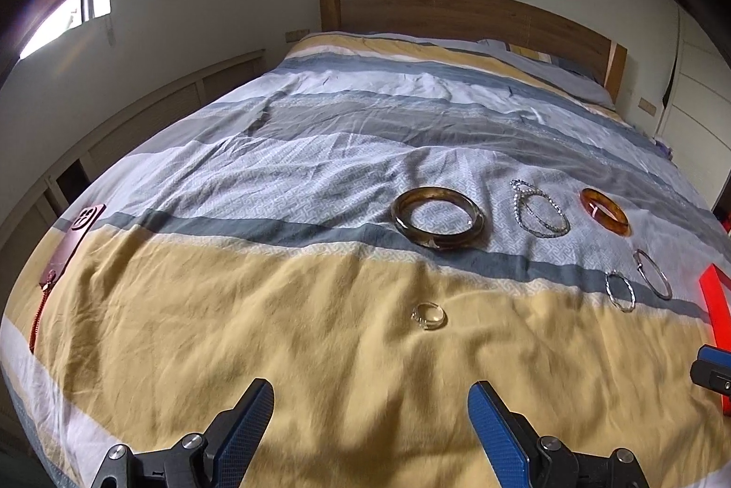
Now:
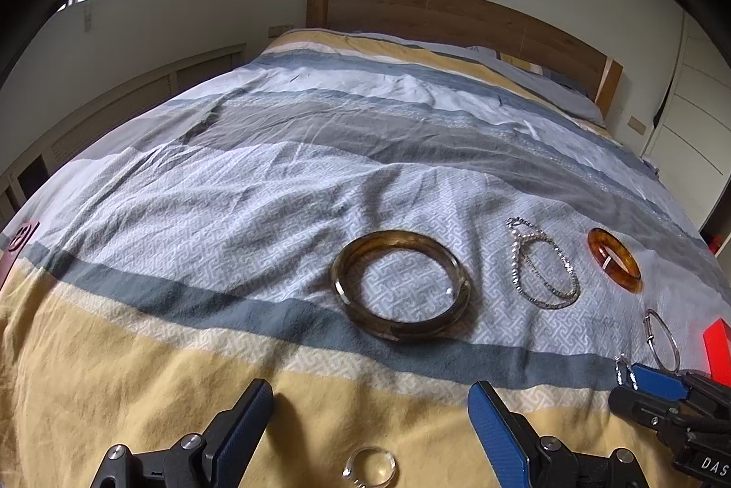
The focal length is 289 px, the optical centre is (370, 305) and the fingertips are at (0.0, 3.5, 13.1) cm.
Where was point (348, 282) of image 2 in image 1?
[403, 216]
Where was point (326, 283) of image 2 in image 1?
[388, 217]
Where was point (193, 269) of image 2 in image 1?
[291, 211]
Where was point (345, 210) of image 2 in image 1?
[394, 176]
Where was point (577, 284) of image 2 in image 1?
[567, 224]
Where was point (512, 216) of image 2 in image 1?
[515, 179]
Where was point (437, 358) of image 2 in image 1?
[465, 260]
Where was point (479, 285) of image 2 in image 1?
[490, 220]
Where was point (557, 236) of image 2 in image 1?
[551, 193]
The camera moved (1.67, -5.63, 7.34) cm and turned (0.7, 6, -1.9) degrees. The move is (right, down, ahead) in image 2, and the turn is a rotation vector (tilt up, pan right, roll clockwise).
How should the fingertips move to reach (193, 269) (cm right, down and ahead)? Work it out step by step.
Match in image 1: (291, 211)
Lens distortion: too large to triangulate
Depth by eye ≈ 14.6 cm
Right of the camera ≈ -10.4 cm
Down from the camera ≈ -2.1 cm
From the fingertips = (right, down, depth) − fingertips = (-10.4, -2.1, 14.6) − (0.0, 3.5, 13.1) = (-10.4, -5.6, 1.5) cm
Would the fingertips close on that exact spot? no
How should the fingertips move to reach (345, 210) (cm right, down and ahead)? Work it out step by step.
Match in image 1: (394, 176)
Lens distortion: too large to triangulate
Depth by eye ≈ 18.5 cm
Right of the camera ≈ -1.6 cm
Down from the camera ≈ -6.3 cm
From the fingertips = (right, down, depth) − fingertips = (-1.6, -6.3, 18.5) − (0.0, 3.5, 13.1) = (-1.6, -9.8, 5.4) cm
Would the fingertips close on that exact spot? no
